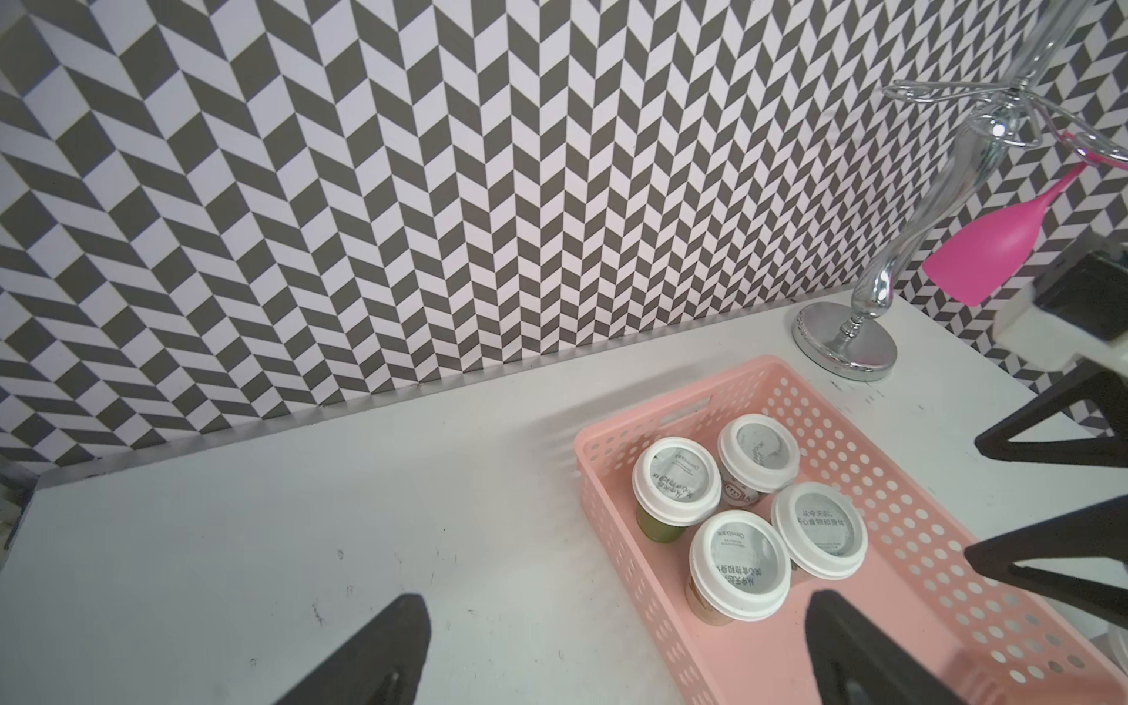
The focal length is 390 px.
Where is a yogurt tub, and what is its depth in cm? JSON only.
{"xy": [738, 583], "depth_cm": 28.1}
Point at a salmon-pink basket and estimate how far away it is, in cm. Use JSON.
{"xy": [981, 633], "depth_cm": 31.9}
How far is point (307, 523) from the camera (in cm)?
34.3
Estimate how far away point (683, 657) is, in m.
0.262
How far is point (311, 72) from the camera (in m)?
0.265
